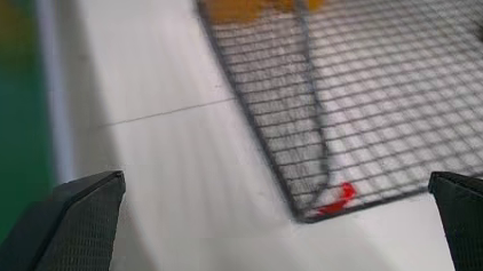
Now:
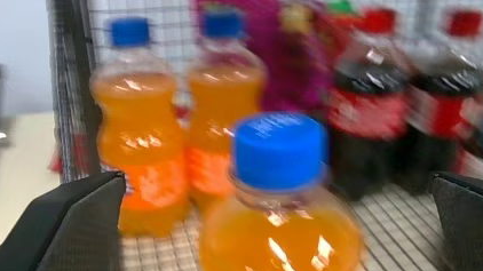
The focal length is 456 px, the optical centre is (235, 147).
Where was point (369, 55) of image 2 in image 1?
out of view
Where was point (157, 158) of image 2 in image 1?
out of view
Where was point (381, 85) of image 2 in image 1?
out of view
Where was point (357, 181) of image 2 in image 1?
out of view
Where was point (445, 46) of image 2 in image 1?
out of view
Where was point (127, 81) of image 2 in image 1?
out of view
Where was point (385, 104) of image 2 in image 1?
out of view
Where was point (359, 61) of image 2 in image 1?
out of view
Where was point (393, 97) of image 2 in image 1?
out of view
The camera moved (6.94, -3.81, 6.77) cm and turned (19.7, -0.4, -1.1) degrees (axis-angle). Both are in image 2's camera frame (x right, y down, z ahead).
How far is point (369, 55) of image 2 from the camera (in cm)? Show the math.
In image 1: out of view, so can't triangulate
Estimated depth ≈ 34.4 cm
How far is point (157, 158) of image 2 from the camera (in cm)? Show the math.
In image 1: out of view, so can't triangulate
Estimated depth ≈ 31.9 cm
